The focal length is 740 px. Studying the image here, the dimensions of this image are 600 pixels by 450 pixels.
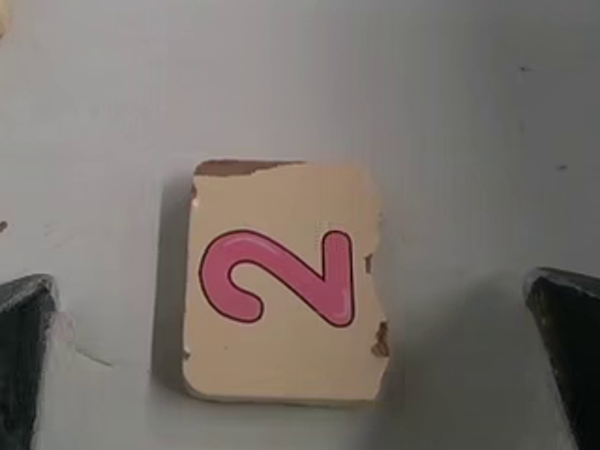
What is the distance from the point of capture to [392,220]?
112 mm

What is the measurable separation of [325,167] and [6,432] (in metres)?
0.056

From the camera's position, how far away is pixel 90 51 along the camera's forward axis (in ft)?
0.394

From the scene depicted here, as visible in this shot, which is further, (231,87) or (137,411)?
(231,87)

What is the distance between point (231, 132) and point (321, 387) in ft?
0.140

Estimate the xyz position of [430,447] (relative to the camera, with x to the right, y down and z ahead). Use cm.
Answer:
(1.7, 2.9, 9.8)

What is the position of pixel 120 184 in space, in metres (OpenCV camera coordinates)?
(-0.027, -0.006, 0.110)

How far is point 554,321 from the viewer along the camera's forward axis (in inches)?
3.93

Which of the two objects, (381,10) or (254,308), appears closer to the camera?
(254,308)

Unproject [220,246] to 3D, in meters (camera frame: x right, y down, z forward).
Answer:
(-0.011, 0.003, 0.102)

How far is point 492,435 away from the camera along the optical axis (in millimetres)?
99

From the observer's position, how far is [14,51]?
11.8 centimetres

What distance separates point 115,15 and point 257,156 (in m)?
0.037

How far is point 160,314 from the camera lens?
0.334 ft

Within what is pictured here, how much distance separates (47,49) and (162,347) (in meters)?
0.055

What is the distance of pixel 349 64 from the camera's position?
12.4 cm

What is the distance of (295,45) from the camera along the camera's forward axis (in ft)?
0.408

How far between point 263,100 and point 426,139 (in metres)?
0.026

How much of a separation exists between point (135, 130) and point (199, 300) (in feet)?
0.105

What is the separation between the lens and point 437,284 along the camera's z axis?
0.108 m

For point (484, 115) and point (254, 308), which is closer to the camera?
point (254, 308)
